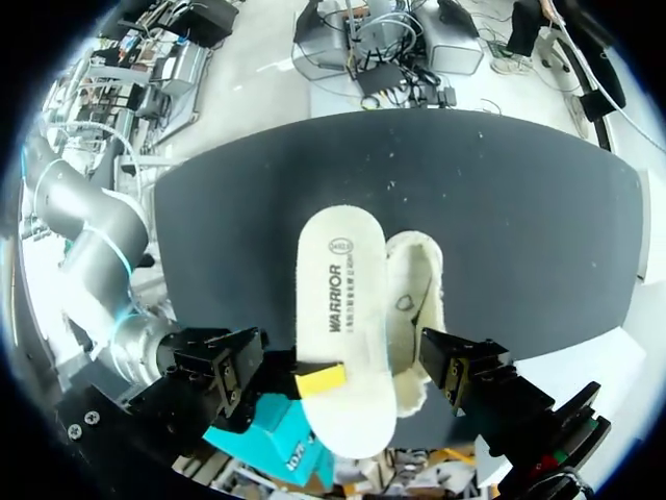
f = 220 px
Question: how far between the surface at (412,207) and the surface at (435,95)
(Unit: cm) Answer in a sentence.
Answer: The Euclidean distance from the surface at (412,207) to the surface at (435,95) measures 77.2 centimetres.

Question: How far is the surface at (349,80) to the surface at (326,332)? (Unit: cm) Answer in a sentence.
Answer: The surface at (349,80) and the surface at (326,332) sit about 105.7 centimetres from each other.

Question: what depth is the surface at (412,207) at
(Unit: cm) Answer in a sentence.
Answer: From the viewpoint of this photo, the surface at (412,207) is 25.5 centimetres away.

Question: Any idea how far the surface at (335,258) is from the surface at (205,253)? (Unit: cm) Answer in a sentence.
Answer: The vector from the surface at (335,258) to the surface at (205,253) has a length of 33.2 centimetres.

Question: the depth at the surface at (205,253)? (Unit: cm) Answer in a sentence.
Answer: Along the camera's viewing axis, the surface at (205,253) is 36.5 centimetres out.

